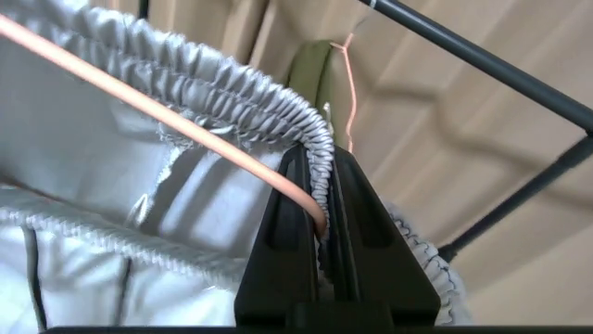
**Question:** Estimate the distance from the camera to the point at (195, 36). Report lengths in inches.
**Answer:** 26.5

**Question:** How far does the point at (414, 207) lie from the point of view of this shot? Report lengths in inches.
**Answer:** 30.9

**Question:** Length of the straight line joining the point at (414, 207) and the point at (195, 36)? Report lengths in inches.
**Answer:** 26.7

